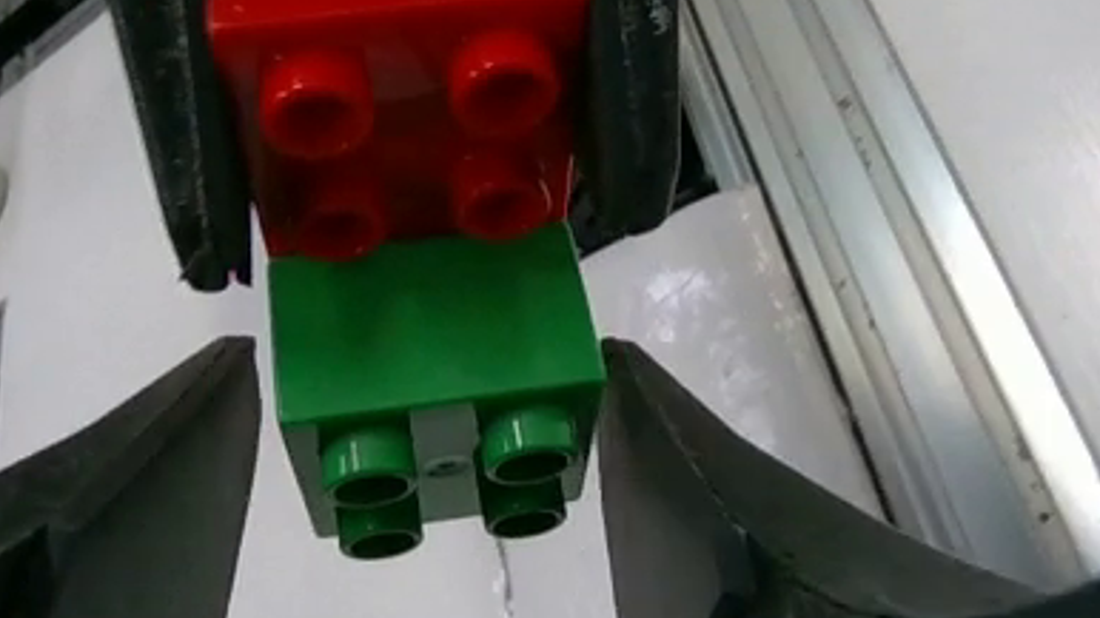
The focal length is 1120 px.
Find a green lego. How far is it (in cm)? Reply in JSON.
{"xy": [437, 363], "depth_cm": 10.8}
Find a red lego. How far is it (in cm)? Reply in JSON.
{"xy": [394, 7], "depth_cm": 9.1}
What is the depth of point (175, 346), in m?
0.628
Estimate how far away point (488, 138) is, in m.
0.097
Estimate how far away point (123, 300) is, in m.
0.678
